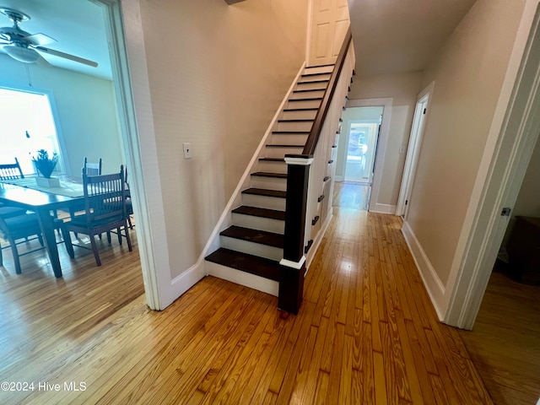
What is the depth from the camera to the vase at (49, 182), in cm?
262.6
